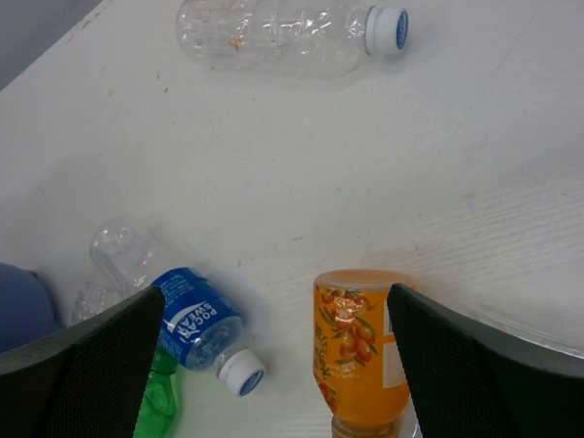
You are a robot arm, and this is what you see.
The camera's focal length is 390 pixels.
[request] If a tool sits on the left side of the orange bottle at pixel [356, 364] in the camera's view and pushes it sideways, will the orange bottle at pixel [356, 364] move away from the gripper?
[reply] yes
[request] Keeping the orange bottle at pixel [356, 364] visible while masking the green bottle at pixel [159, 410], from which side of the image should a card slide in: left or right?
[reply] left
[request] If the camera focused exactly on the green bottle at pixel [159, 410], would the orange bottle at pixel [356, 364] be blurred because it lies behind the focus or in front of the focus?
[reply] in front of the focus
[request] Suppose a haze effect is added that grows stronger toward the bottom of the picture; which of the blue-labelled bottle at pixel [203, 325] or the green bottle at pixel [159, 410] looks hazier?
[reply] the green bottle
